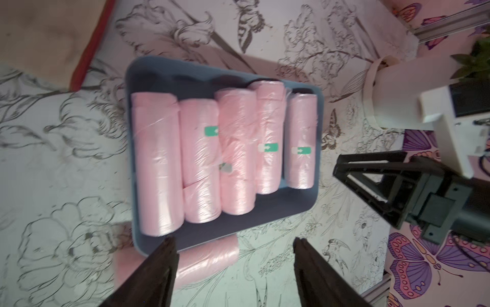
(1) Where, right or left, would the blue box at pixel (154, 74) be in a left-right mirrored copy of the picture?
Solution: right
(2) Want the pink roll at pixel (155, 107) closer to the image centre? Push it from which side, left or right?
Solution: left
